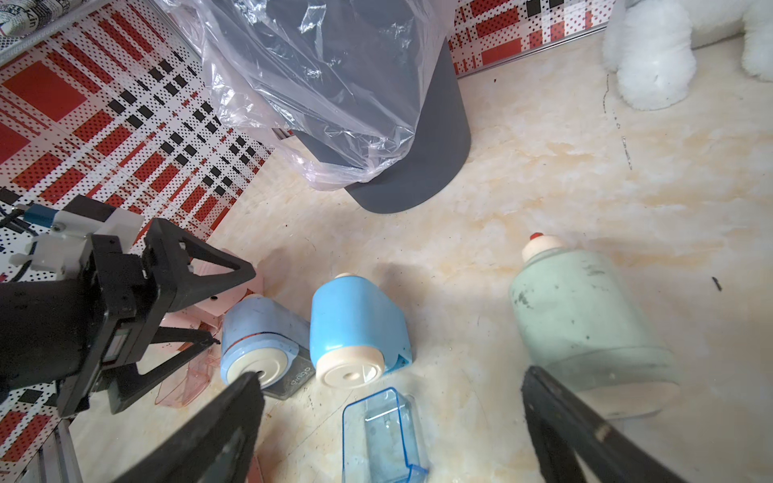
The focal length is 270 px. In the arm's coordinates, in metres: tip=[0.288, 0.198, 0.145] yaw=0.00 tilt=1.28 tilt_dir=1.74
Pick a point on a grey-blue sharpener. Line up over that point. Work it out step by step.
Grey-blue sharpener: at (259, 334)
Going straight down, the gripper lands at: (487, 453)
Offset right in the image ~ -0.161 m
Offset up in the image ~ 0.077 m
Image right, in the arm's axes = (cos(yaw), sin(yaw)) = (cos(0.00), sin(0.00)) = (1.000, 0.000)
Image up, in the arm's axes = (-sin(yaw), cos(yaw)) = (0.000, 1.000)
Move = offset right * image right + offset up * image up = -0.161 * (1.000, 0.000) + 0.077 * (0.000, 1.000) = (-0.161, 0.077) m
Target = tip + move = (0.288, 0.198) + (-0.161, 0.077) = (0.127, 0.275) m
Length of the move = sqrt((-0.161)**2 + 0.077**2) = 0.178 m
Lined up before the move (within 0.02 m)? 0.178 >= 0.02, so no
